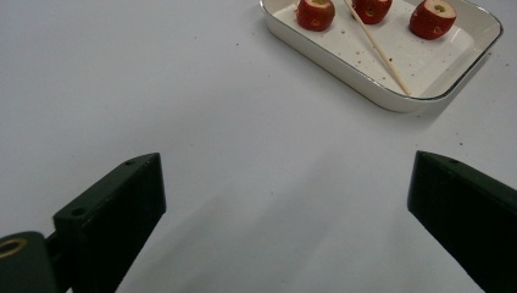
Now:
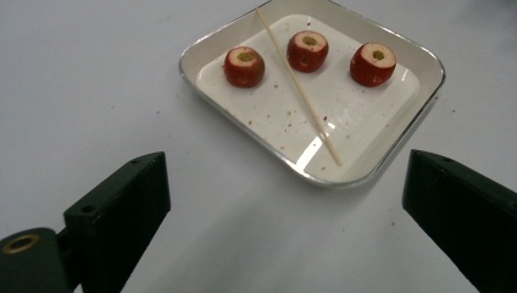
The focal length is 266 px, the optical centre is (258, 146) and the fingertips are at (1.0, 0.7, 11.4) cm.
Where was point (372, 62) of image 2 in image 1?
[435, 13]
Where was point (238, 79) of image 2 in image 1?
[311, 21]
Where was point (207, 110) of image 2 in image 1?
[282, 46]
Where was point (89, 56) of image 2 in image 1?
out of view
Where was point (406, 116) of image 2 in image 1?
[464, 64]
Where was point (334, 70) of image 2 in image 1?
[394, 24]
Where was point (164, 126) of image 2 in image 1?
[244, 55]
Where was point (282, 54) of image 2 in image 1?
[349, 4]
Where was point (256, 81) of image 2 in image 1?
[326, 25]
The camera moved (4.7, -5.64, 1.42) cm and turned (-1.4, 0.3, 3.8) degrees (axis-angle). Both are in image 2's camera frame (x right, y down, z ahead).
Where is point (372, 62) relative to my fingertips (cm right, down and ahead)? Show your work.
Same point in image 1: (435, 13)
Lens distortion: small
With the camera's turn undone = (435, 13) rotated by (1.4, -0.3, -3.8) degrees = (426, -6)
Shift in y = -6 - 62 = -68 px
Pixels from centre = -6 - 146 = -152 px
Depth = (focal length * move down - pixels from centre * move ahead) / shift = (266 * (-5.64) - (-152) * 1.42) / (-68) = (-1500.24 - (-215.84)) / (-68) = -1284.4 / (-68) = 18.9 cm
Right of the camera = (x - centre x) * depth / focal length = (372 - 258) * 18.9 / 266 = 8.1 cm
Down from the camera = (y - centre y) * depth / focal length = (62 - 146) * 18.9 / 266 = -6.0 cm
Offset = (right, down, depth) - fingertips = (8.1, -6.0, 18.9) - (1.0, 0.7, 11.4) = (7.1, -6.7, 7.5) cm
Would the fingertips close on that exact spot? no
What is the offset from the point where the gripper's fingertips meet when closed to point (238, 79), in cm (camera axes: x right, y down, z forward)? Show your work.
Same point in image 1: (311, 21)
Lens distortion: small
With the camera's turn undone = (311, 21) rotated by (1.4, -0.3, -3.8) degrees = (301, 10)
Shift in y = 10 - 79 = -69 px
Pixels from centre = 10 - 146 = -136 px
Depth = (focal length * move down - pixels from centre * move ahead) / shift = (266 * (-5.64) - (-136) * 1.42) / (-69) = (-1500.24 - (-193.12)) / (-69) = -1307.12 / (-69) = 18.9 cm
Right of the camera = (x - centre x) * depth / focal length = (238 - 258) * 18.9 / 266 = -1.4 cm
Down from the camera = (y - centre y) * depth / focal length = (79 - 146) * 18.9 / 266 = -4.8 cm
Offset = (right, down, depth) - fingertips = (-1.4, -4.8, 18.9) - (1.0, 0.7, 11.4) = (-2.4, -5.5, 7.5) cm
Would the fingertips close on that exact spot? no
